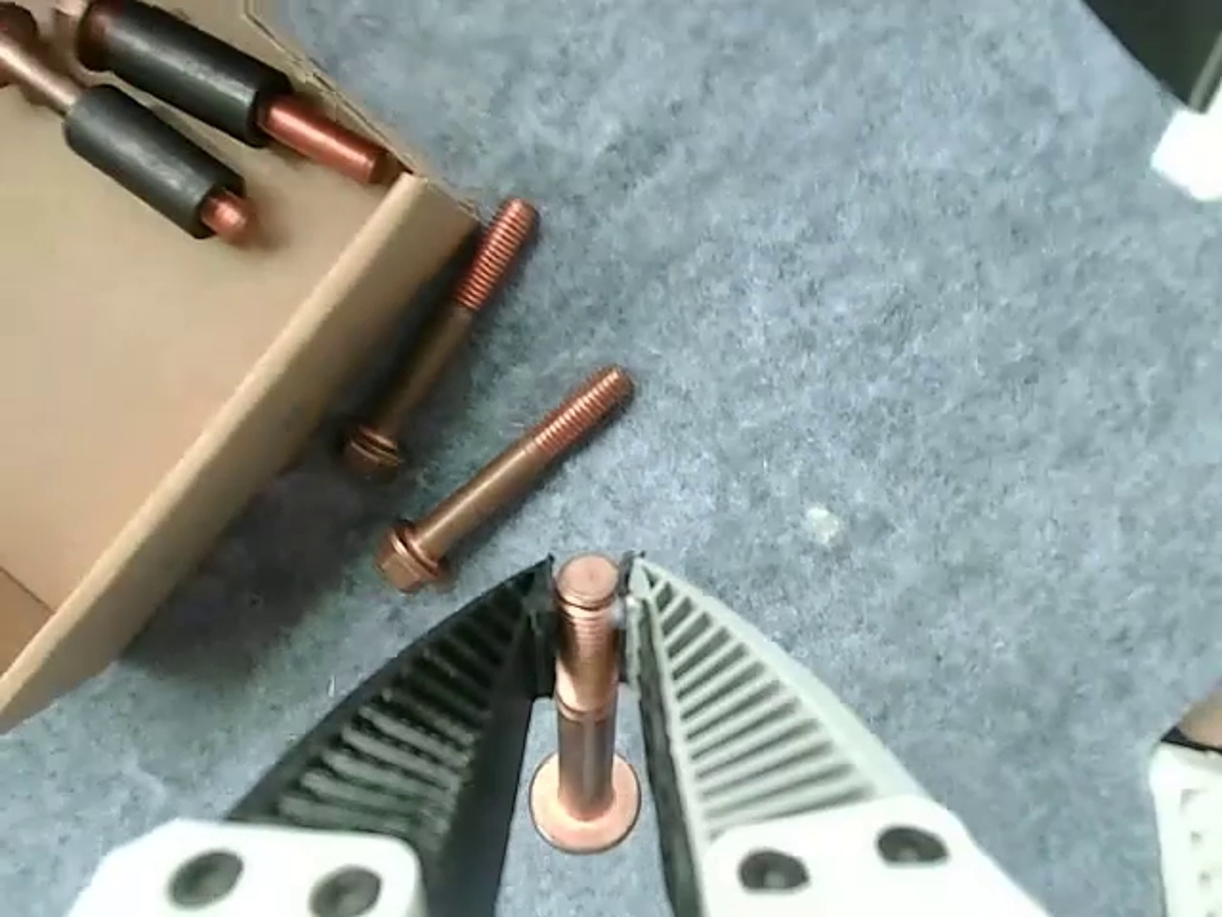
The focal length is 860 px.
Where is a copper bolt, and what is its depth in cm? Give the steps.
Pixel: (413, 549)
Edge pixels: (388, 580), (610, 367)
Size in the image = √((610 − 388)² + (580 − 367)²) = 308 px
Actual size ≈ 7.3 cm
Distance = focal length × actual size / size in the image = 860 × 7.3 / 308 = 20.4 cm
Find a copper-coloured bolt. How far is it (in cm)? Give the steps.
Pixel: (371, 453)
Edge pixels: (362, 473), (518, 199)
Size in the image = √((518 − 362)² + (473 − 199)²) = 315 px
Actual size ≈ 7.4 cm
Distance = focal length × actual size / size in the image = 860 × 7.4 / 315 = 20.2 cm
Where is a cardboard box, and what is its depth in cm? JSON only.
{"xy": [172, 363], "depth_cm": 21.4}
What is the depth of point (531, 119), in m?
0.202
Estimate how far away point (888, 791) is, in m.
0.083
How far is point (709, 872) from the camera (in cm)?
7.5
